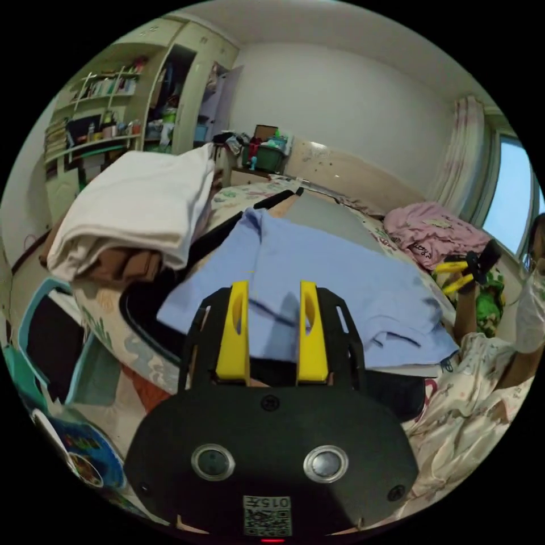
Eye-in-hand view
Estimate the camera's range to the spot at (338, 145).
Roughly 4.5 ft from the viewpoint.
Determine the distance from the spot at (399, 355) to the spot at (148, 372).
Looks like 1.2 ft.
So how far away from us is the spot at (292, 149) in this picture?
About 5.1 ft.
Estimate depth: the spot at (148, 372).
I'd estimate 0.5 ft.
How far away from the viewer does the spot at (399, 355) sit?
Roughly 0.6 ft.
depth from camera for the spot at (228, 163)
About 5.1 ft.
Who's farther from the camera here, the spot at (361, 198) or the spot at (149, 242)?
The spot at (361, 198) is the farther one.
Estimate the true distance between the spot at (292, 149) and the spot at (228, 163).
Looks like 2.6 ft.
